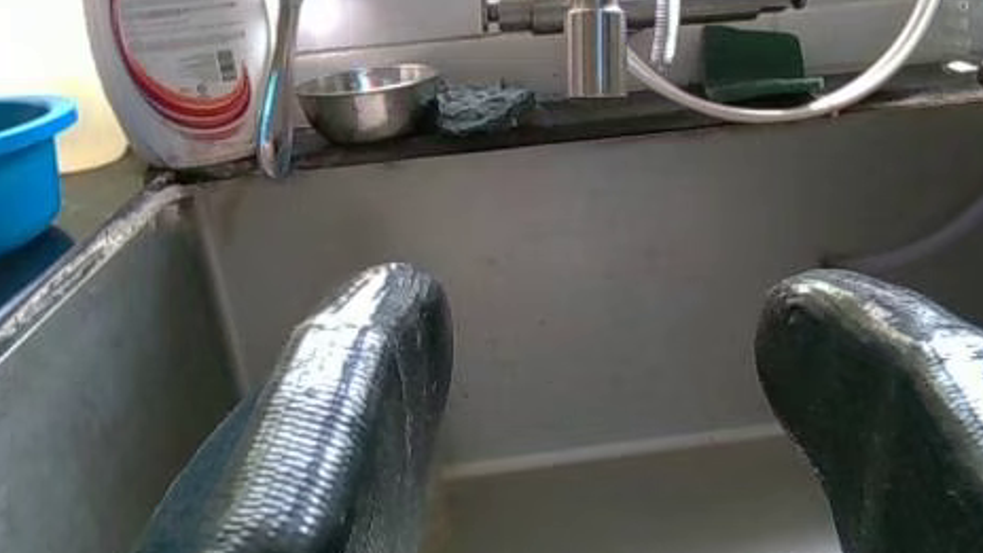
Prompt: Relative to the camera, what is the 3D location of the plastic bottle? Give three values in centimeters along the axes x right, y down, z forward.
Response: (-20.4, -11.7, 45.1)

